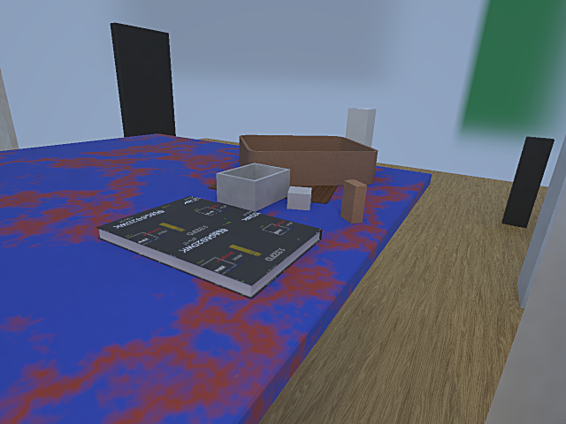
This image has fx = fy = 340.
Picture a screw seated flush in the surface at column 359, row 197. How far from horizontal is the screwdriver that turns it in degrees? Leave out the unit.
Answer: 0
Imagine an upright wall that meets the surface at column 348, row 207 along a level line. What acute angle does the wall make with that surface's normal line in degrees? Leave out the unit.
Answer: 89
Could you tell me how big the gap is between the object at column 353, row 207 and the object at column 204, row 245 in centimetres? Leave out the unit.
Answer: 7
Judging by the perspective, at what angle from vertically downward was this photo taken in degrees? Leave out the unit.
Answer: 70
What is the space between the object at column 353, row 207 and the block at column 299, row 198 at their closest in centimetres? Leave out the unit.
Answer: 5
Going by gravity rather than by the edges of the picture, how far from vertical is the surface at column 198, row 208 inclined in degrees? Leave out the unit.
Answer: 90
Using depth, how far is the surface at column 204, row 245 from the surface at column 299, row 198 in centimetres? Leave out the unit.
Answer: 20
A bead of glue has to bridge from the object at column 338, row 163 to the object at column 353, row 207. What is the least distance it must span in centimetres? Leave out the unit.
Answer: 16
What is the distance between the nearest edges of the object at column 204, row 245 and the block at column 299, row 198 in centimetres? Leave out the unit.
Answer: 8
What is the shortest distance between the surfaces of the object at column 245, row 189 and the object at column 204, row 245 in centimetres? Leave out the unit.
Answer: 3
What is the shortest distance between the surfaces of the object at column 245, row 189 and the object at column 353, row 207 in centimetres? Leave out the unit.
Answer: 11
